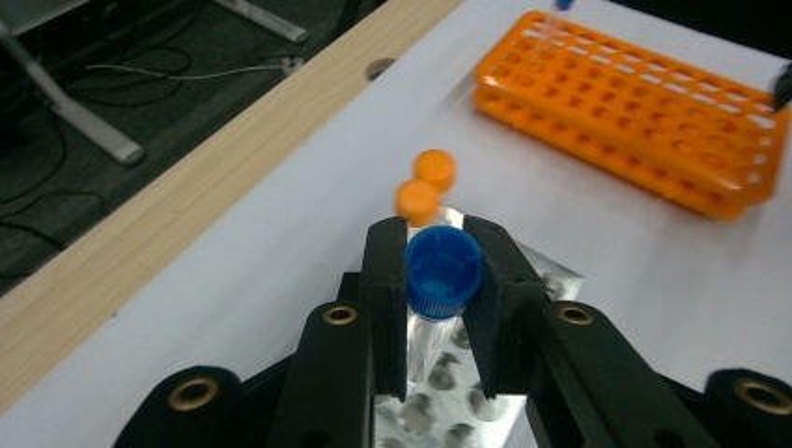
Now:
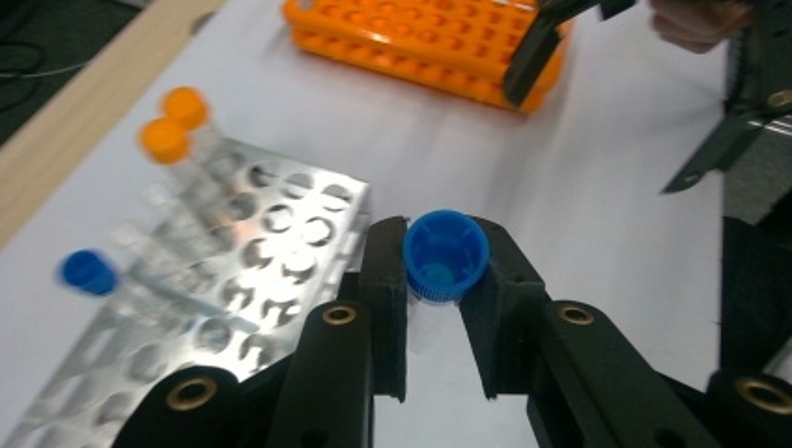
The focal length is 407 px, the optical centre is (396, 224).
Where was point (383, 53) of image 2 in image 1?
[566, 129]
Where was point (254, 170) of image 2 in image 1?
hidden
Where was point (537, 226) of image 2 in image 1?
[725, 349]
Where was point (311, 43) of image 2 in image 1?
[490, 106]
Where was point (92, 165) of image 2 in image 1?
[270, 186]
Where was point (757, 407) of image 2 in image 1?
on the gripper
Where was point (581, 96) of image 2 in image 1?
[779, 210]
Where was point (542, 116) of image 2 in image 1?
[731, 224]
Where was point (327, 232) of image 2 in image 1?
hidden
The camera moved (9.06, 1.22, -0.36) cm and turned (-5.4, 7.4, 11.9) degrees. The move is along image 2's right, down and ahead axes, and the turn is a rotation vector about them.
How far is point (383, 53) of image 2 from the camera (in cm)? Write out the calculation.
In image 1: (566, 129)
Lens distortion: small
Corrected for the turn = (566, 129) rotated by (5.4, -7.4, -11.9) degrees = (485, 65)
Parallax in x = 485 - 383 = 102 px
Pixels from centre = 485 - 396 = 89 px
Depth = (focal length × move right - pixels from centre × move ahead) / parallax = (407 × 9.06 - 89 × (-0.36)) / 102 = (3687.42 - (-32.04)) / 102 = 3719.46 / 102 = 36.5 cm
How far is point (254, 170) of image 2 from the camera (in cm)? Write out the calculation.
In image 1: hidden, so can't triangulate
Estimated depth ≈ 24.4 cm
